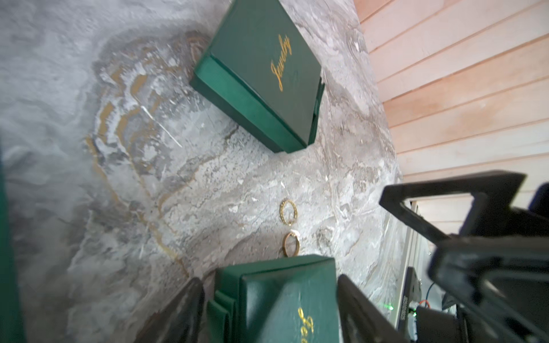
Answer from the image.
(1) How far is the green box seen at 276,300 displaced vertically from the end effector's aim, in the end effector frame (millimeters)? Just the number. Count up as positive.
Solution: -7
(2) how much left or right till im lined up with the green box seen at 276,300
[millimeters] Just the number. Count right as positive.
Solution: +3
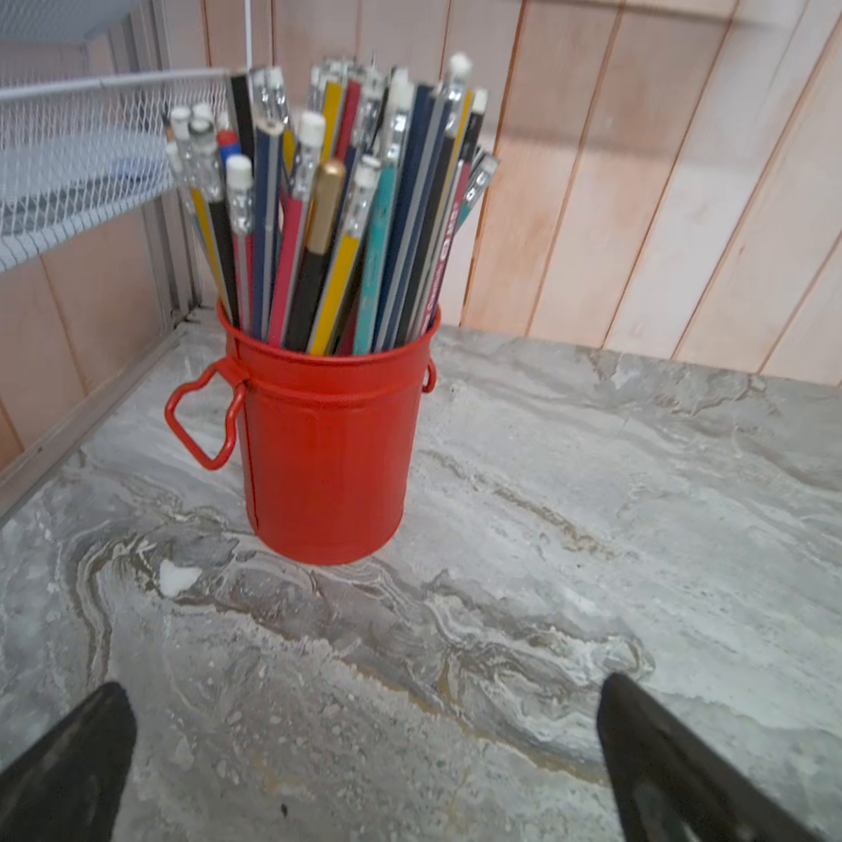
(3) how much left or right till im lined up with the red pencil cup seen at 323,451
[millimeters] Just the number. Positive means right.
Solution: -17
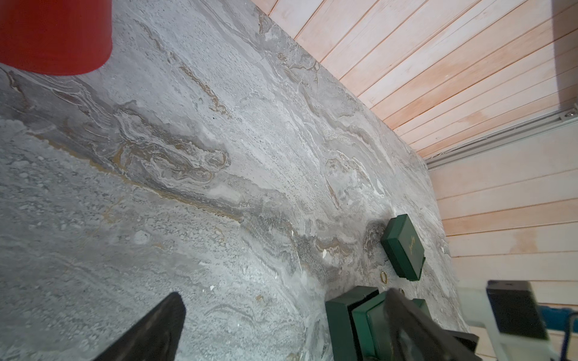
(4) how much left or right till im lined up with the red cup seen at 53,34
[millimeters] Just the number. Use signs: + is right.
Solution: -150
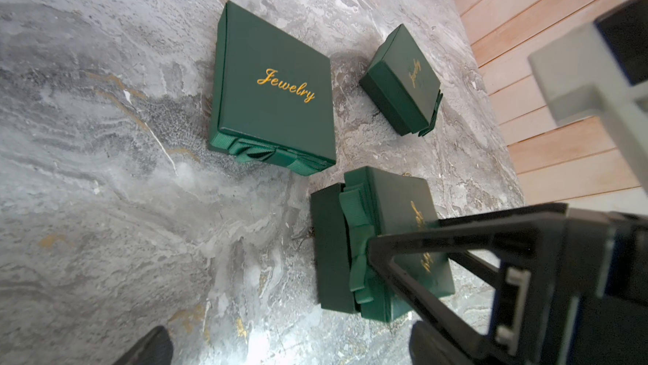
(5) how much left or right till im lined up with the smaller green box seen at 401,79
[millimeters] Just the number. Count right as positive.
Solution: +113
